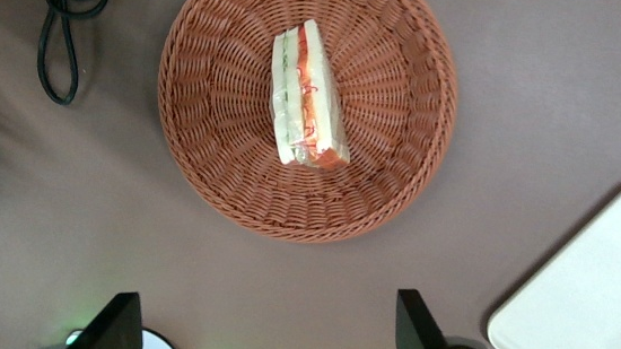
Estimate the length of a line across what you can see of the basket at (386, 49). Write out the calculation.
Actual span ≈ 28.9 cm
Edge pixels: (159, 93), (455, 93)
Span in pixels = 455 - 159 = 296 px
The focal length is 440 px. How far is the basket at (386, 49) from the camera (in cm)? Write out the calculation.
Depth = focal length × actual span / span in pixels = 440 × 28.9 / 296 = 43.0 cm
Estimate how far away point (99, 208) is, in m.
0.534
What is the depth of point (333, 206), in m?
0.479
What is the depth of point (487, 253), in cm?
50.9
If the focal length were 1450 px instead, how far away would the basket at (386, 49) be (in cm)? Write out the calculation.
Depth = focal length × actual span / span in pixels = 1450 × 28.9 / 296 = 141.6 cm
